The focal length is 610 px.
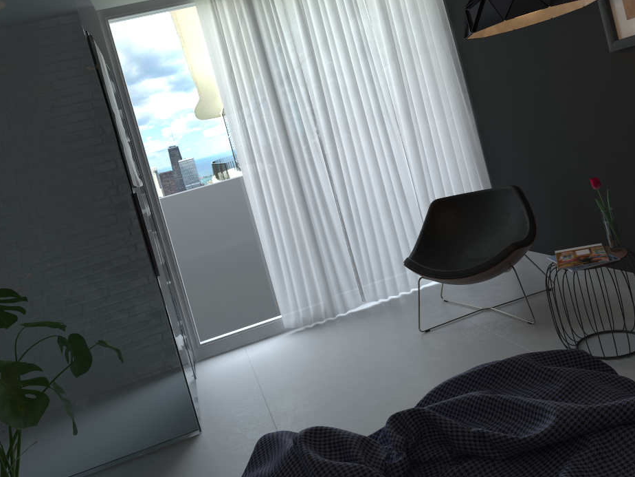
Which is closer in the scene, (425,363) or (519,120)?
(425,363)

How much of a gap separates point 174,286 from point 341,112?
1.71 meters

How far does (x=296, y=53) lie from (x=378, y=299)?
74.9 inches

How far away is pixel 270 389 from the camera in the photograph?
3536 mm

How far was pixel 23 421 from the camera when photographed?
80.6 inches

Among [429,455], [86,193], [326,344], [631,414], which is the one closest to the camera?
[631,414]

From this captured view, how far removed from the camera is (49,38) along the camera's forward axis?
9.42 feet

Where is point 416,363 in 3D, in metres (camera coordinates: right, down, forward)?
(0.53, 0.66, 3.34)

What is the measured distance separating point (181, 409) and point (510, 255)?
191 cm

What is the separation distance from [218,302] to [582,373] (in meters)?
3.28

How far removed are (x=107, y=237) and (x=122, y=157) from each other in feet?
1.30

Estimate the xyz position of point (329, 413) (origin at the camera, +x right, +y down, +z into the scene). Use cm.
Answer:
(6, 84, 304)

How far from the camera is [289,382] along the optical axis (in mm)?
3565

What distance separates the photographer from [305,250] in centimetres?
441

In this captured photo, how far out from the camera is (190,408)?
10.5 feet

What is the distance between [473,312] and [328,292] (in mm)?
1099

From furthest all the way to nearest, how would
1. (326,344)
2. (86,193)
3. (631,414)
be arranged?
(326,344)
(86,193)
(631,414)

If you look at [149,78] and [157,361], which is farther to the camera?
[149,78]

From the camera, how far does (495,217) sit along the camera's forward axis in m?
3.94

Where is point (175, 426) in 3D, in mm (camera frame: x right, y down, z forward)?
(-718, 943, 3202)

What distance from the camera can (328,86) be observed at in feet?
14.4

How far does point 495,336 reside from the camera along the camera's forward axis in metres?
3.39
